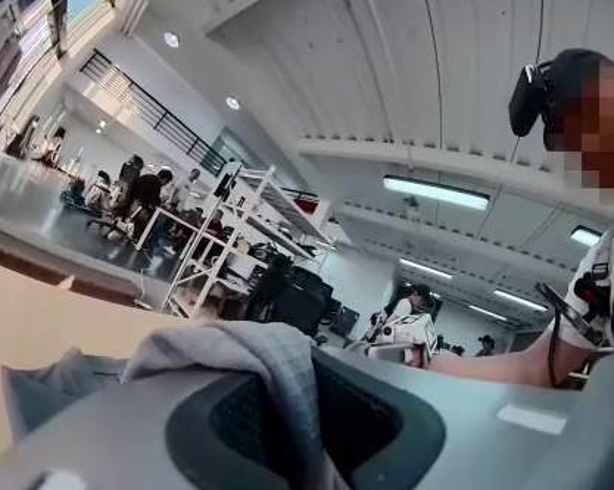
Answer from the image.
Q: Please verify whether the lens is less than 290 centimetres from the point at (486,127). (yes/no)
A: yes
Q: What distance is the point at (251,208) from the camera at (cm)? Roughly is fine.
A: From the lens, the point at (251,208) is about 220 centimetres away.
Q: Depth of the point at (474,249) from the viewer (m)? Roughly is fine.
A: The camera sees the point at (474,249) at a depth of 3.26 metres.
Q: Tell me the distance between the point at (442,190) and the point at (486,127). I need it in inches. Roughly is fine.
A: From the point at (442,190) to the point at (486,127) it is 30 inches.
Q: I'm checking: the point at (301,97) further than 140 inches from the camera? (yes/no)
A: no
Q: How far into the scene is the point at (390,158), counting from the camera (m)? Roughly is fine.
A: The distance from the camera to the point at (390,158) is 2.34 metres.
